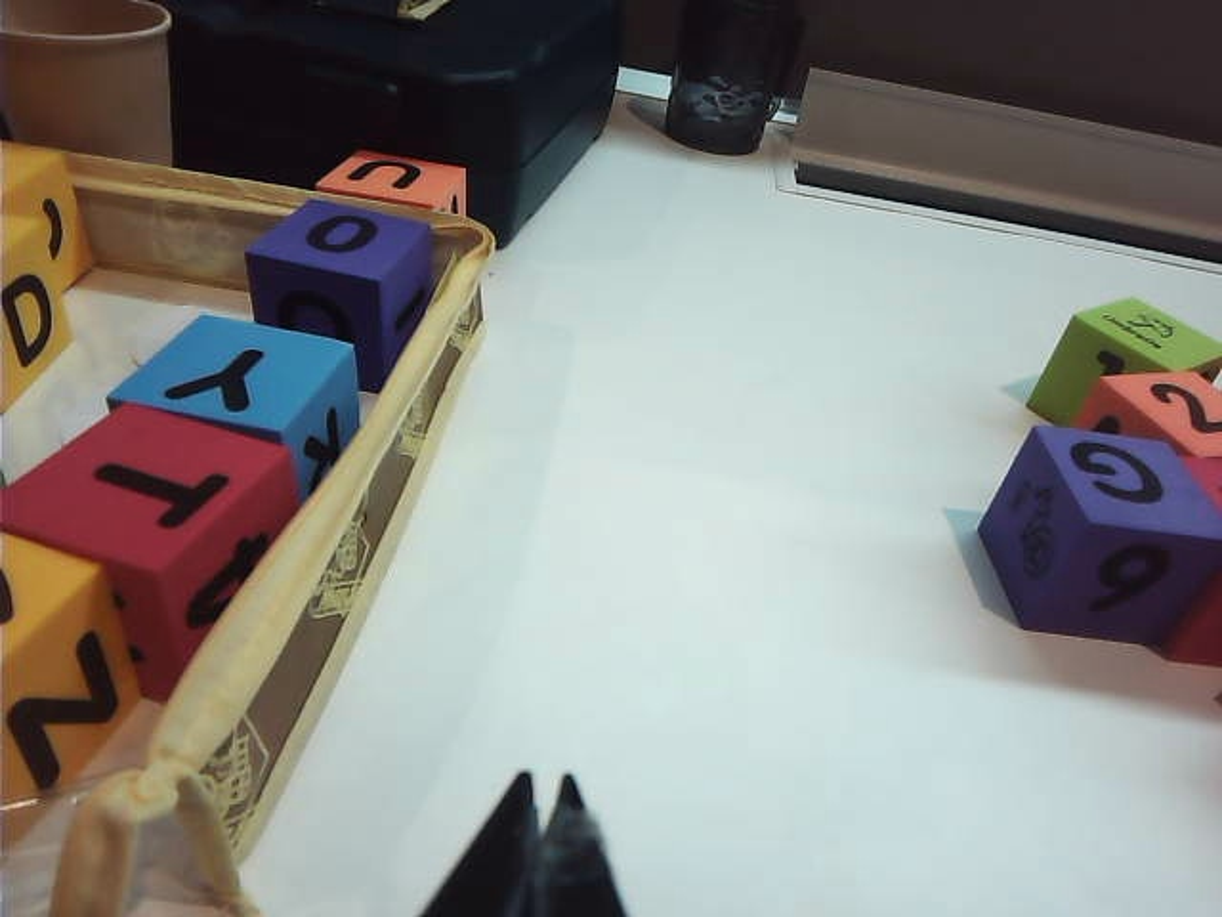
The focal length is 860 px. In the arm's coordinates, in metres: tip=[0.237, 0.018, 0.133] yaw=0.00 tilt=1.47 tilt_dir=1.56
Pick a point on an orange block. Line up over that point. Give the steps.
Orange block: pixel (375, 176)
Spot straight below the gripper: below the picture
Error right in the picture: about -0.100 m
Error up in the picture: about 0.326 m
Picture right, in the arm's axes = (cos(yaw), sin(yaw)) = (cos(0.00), sin(0.00)) = (1.000, 0.000)
Picture up, in the arm's axes = (-sin(yaw), cos(yaw)) = (0.000, 1.000)
Move = error right * picture right + error up * picture up = -0.100 * (1.000, 0.000) + 0.326 * (0.000, 1.000) = (-0.100, 0.326) m
Target = tip + move = (0.237, 0.018) + (-0.100, 0.326) = (0.137, 0.344) m
Length of the move = sqrt((-0.100)^2 + 0.326^2) = 0.341 m
Lined up before the move (within 0.02 m)? 0.341 >= 0.02, so no
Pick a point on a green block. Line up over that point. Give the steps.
Green block: pixel (1127, 335)
Spot straight below the gripper: below the picture
Error right in the picture: about 0.230 m
Error up in the picture: about 0.284 m
Picture right, in the arm's axes = (cos(yaw), sin(yaw)) = (cos(0.00), sin(0.00)) = (1.000, 0.000)
Picture up, in the arm's axes = (-sin(yaw), cos(yaw)) = (0.000, 1.000)
Move = error right * picture right + error up * picture up = 0.230 * (1.000, 0.000) + 0.284 * (0.000, 1.000) = (0.230, 0.284) m
Target = tip + move = (0.237, 0.018) + (0.230, 0.284) = (0.467, 0.302) m
Length of the move = sqrt(0.230^2 + 0.284^2) = 0.365 m
Lined up before the move (within 0.02 m)? 0.365 >= 0.02, so no
